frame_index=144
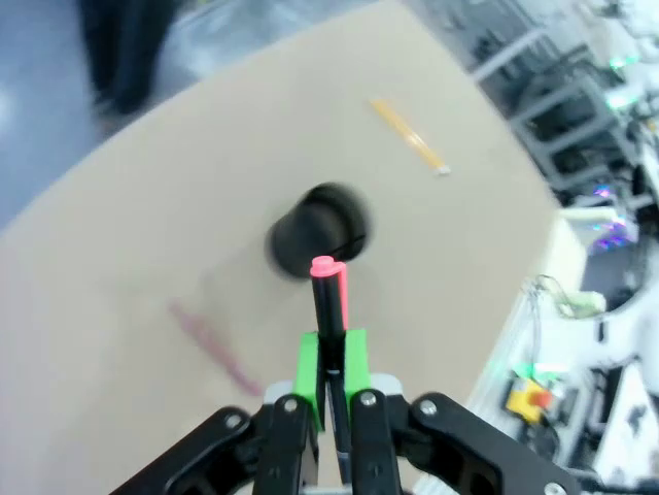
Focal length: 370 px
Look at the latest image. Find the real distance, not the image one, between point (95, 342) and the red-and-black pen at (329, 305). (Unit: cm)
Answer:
Approx. 32.4 centimeters.
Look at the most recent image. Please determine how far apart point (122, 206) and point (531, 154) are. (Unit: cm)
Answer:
Approx. 243.2 centimeters.
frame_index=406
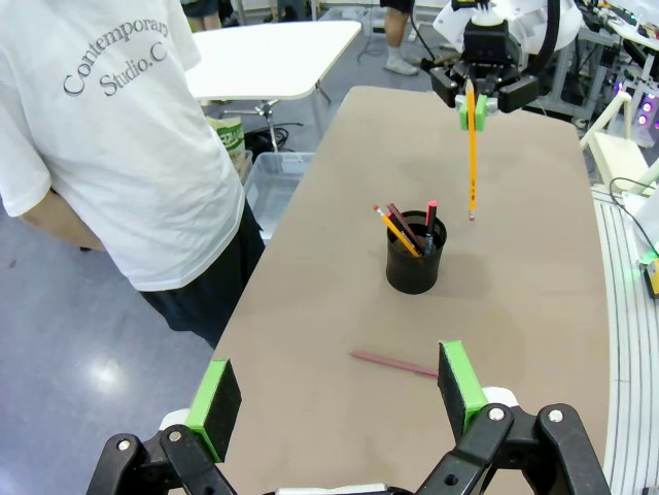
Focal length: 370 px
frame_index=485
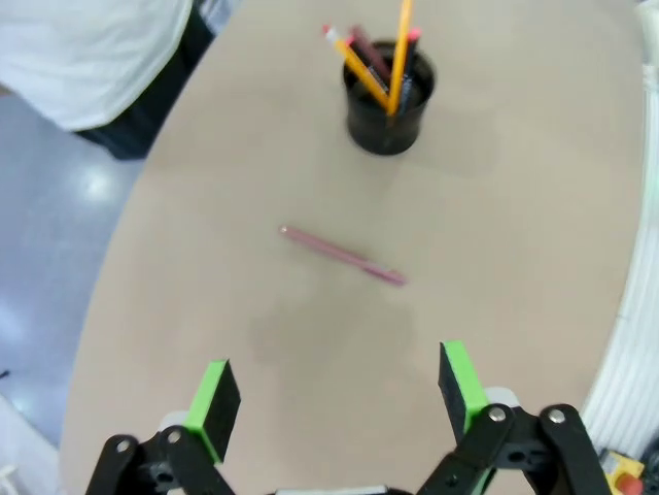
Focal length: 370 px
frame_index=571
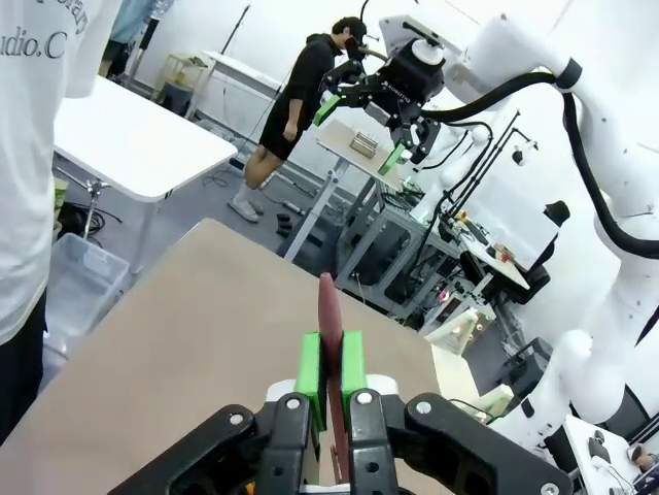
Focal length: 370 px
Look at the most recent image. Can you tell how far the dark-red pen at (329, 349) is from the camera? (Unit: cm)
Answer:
Approx. 14.2 centimeters.
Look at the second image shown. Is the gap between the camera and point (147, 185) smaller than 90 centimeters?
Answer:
Yes.
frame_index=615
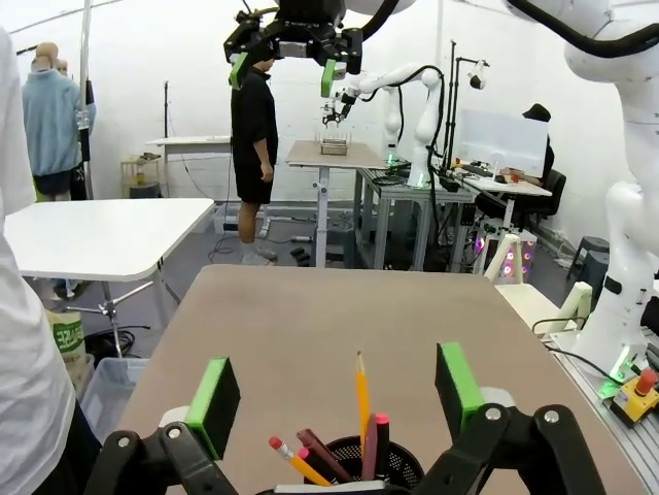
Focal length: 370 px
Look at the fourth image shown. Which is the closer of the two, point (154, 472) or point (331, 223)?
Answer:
Point (154, 472).
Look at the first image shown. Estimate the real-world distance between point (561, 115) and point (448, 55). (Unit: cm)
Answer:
Approx. 223.7 centimeters.
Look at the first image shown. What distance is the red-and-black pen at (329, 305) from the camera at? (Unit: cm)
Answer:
Approx. 13.5 centimeters.
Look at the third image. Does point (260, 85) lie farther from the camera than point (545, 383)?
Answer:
Yes.
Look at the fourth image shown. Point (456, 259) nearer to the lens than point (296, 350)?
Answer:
No.
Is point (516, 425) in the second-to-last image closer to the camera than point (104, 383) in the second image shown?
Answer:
Yes.
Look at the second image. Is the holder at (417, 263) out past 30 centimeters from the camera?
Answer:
Yes.
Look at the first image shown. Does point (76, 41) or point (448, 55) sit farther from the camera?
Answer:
Point (76, 41).
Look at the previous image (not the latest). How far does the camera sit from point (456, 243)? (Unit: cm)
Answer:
Approx. 242.1 centimeters.
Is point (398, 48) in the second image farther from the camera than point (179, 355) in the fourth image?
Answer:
Yes.
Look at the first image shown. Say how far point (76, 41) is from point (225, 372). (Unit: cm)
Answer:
Approx. 171.3 centimeters.
